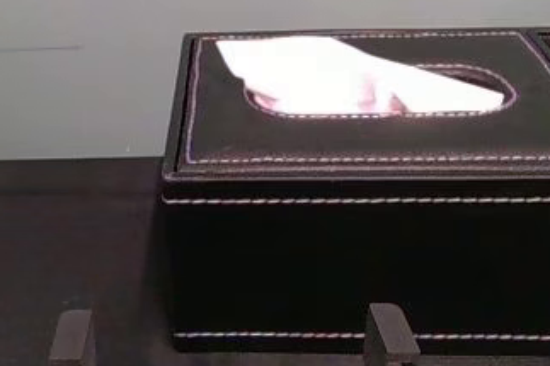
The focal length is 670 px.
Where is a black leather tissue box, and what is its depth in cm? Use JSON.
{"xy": [549, 222], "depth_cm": 24.3}
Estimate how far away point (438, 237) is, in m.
0.250
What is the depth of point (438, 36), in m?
0.328
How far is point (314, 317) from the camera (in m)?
0.278
